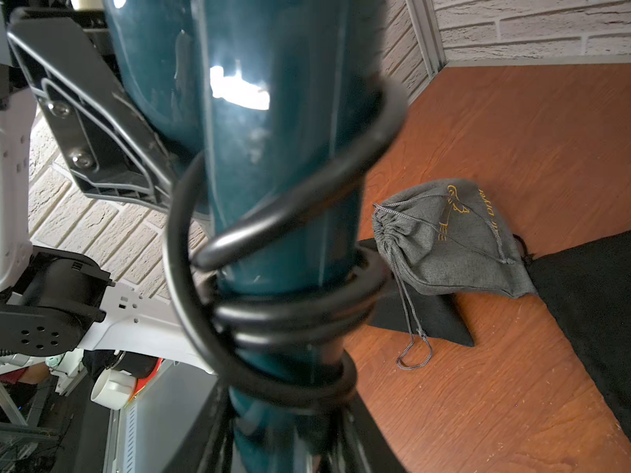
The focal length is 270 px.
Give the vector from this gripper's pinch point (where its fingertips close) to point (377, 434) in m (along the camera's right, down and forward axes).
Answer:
(0.024, -0.010, -0.036)

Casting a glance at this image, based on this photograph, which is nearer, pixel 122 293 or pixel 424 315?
pixel 122 293

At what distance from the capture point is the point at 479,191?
0.423 meters

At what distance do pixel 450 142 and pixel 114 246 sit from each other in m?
0.736

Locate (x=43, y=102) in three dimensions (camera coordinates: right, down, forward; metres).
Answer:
(-0.104, -0.048, 0.088)

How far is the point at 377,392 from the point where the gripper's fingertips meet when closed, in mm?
362

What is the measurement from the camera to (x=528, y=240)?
402 millimetres

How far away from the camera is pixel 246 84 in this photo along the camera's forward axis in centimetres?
4.0

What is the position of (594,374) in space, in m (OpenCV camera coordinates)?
(0.277, 0.129, 0.307)

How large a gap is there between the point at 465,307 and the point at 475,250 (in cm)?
7.4

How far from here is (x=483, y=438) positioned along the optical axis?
1.076 feet

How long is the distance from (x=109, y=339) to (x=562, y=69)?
31.05 inches

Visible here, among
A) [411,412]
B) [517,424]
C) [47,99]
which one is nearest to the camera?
[47,99]

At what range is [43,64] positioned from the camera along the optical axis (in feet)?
0.262

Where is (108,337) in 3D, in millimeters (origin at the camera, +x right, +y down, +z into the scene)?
(-239, 109, 280)

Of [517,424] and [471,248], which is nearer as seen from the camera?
[517,424]

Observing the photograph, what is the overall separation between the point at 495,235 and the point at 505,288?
68mm

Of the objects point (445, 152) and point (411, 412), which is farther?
point (445, 152)

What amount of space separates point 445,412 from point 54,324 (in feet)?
1.473

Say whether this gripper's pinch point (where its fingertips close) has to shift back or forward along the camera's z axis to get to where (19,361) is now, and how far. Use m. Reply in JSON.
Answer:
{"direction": "forward", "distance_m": 0.149}

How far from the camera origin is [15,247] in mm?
205

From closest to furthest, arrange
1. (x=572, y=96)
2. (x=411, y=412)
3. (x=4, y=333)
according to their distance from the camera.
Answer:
(x=4, y=333) → (x=411, y=412) → (x=572, y=96)

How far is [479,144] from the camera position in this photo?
1.696 feet

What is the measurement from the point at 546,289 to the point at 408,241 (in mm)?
163

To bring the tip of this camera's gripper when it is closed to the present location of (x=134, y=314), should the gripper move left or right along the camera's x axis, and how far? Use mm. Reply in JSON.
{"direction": "left", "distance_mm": 205}

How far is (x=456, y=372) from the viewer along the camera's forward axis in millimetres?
370

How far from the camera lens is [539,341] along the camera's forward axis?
1.131 ft
